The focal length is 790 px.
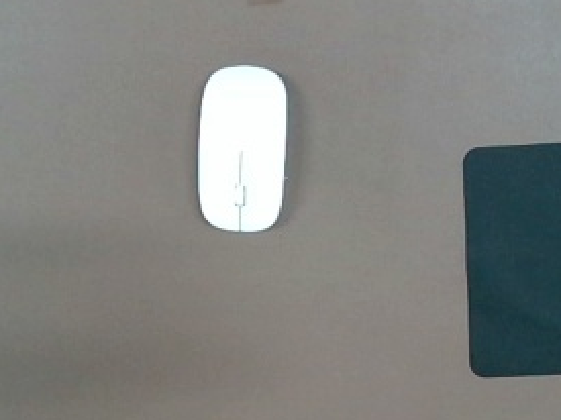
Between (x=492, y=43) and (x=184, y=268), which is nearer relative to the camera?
(x=492, y=43)

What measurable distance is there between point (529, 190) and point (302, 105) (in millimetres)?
166

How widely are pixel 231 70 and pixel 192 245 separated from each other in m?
0.13

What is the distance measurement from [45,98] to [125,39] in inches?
2.76

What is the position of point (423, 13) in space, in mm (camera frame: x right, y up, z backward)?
(95, 132, -529)

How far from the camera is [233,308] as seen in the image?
0.57 metres

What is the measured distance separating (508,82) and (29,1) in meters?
0.33

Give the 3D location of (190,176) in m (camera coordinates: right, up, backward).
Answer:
(-0.063, 0.024, -0.554)

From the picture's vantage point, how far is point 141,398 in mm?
579

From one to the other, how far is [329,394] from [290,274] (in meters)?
0.09

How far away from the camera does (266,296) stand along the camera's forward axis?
563 mm

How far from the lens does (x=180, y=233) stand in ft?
1.84

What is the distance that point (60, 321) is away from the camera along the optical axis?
0.57 meters

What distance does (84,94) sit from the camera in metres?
0.55

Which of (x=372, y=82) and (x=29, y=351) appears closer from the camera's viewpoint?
(x=372, y=82)

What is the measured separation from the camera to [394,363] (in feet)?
1.85

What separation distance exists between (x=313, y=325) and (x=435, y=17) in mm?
228

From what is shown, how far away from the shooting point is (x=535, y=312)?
0.55 metres

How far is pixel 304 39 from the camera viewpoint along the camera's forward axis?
1.760ft

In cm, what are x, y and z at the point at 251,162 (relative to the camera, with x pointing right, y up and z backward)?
(-2.0, 3.3, -53.9)

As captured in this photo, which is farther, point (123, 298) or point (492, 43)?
point (123, 298)
